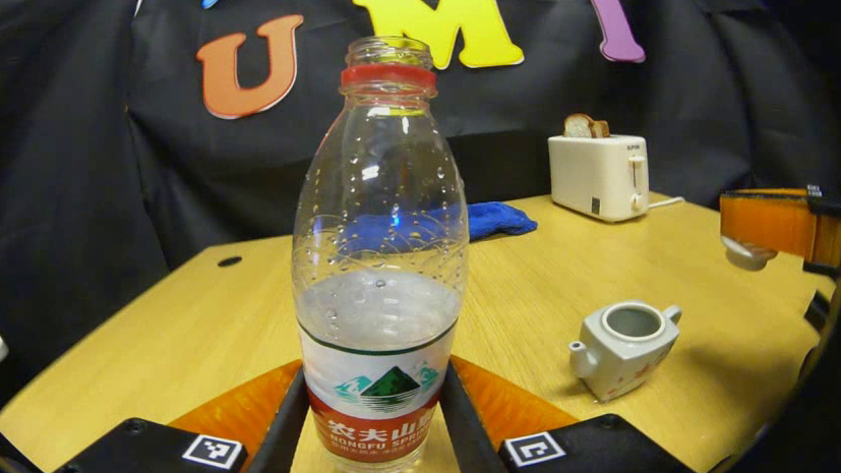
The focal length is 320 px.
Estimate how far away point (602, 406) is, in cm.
14.7
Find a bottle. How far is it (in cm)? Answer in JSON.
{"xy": [378, 237], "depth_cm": 9.0}
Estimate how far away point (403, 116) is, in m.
0.094
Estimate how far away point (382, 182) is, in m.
0.090
